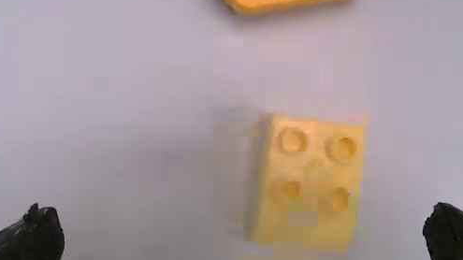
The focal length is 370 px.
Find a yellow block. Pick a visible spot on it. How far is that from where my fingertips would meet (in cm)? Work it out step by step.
Where the fingertips would meet: pixel (238, 227), depth ~ 9.5 cm
Yellow block: pixel (308, 180), depth ~ 11.8 cm
Ahead = object depth - fingertip depth = 11.8 - 9.5 = 2.3 cm
Right of the fingertips ~ 2.3 cm
Down from the fingertips ~ -0.7 cm
Distance = sqrt(ahead**2 + right**2 + down**2) = sqrt(2.3**2 + 2.3**2 + (-0.7)**2) = 3.3 cm
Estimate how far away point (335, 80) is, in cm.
14.2
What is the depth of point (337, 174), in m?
0.118
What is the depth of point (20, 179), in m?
0.135
